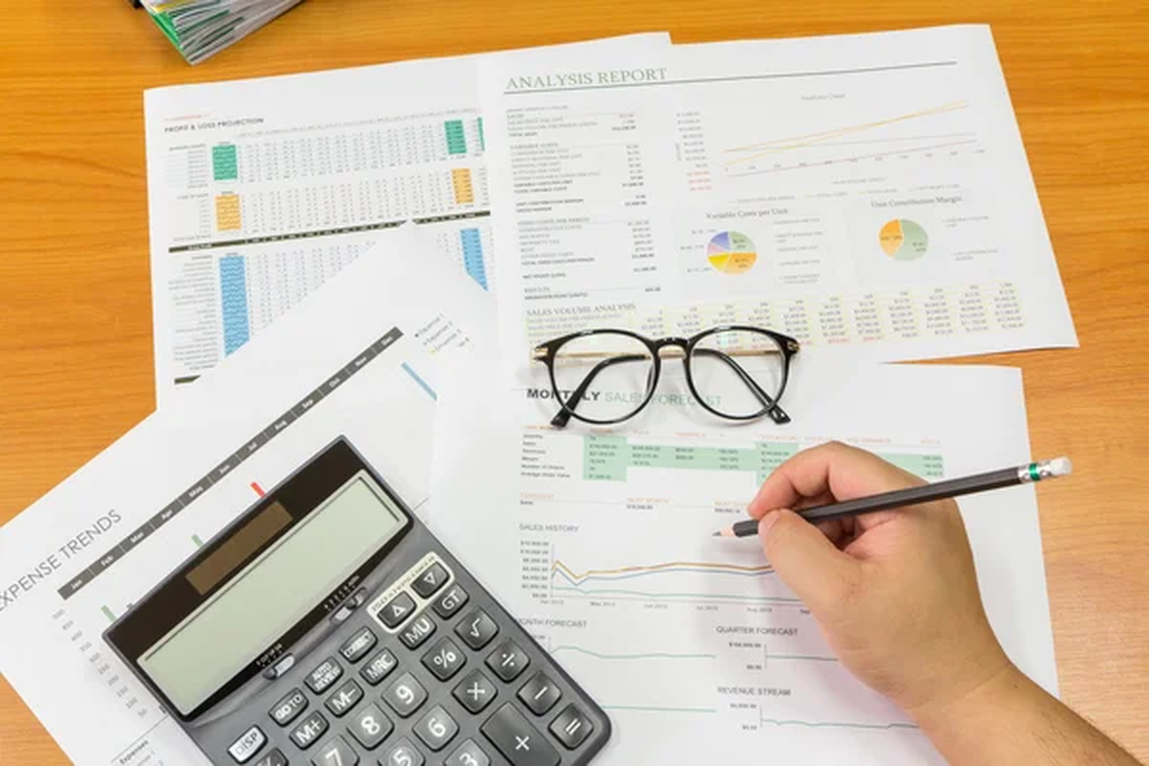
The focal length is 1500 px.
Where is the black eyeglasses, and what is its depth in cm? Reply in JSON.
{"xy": [638, 366], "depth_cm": 79.4}
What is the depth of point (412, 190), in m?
0.830
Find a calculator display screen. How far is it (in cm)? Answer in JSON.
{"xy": [270, 594], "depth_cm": 71.3}
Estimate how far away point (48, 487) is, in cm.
75.7
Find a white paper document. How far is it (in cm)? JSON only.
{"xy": [720, 594], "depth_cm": 74.5}
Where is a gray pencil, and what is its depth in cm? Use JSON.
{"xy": [922, 493], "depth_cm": 68.2}
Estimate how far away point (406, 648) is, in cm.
71.1
